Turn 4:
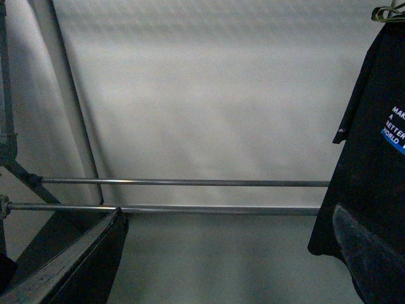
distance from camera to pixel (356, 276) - 0.09m
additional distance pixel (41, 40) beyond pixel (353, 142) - 0.31m
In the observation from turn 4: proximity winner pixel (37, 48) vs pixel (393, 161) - Pixel (393, 161)
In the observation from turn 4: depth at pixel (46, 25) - 1.04m
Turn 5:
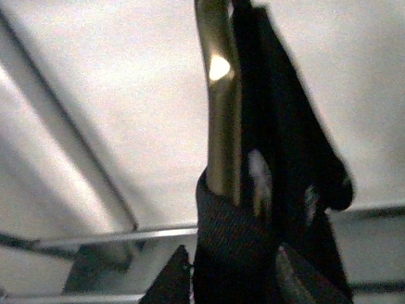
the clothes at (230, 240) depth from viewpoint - 0.09m
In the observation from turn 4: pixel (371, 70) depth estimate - 0.65m
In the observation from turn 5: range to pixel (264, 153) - 0.11m
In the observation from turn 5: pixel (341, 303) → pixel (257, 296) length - 0.02m
